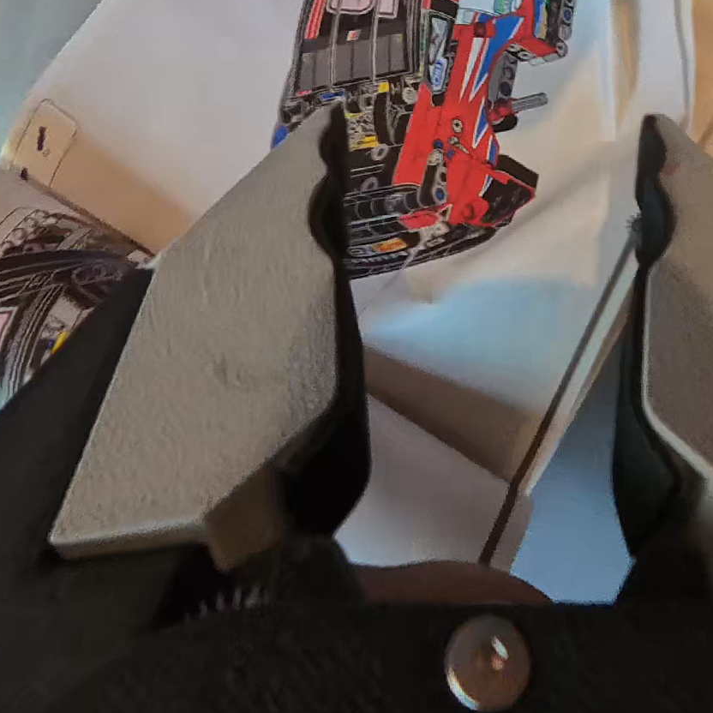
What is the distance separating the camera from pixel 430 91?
0.641 ft

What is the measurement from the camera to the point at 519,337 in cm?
18.1

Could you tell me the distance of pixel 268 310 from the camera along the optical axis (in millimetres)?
90

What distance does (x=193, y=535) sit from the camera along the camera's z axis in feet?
0.236

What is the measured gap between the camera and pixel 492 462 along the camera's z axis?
0.191 meters

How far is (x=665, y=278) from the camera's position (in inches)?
3.28

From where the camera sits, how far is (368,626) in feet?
0.195

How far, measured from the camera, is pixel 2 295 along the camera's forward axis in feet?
0.593
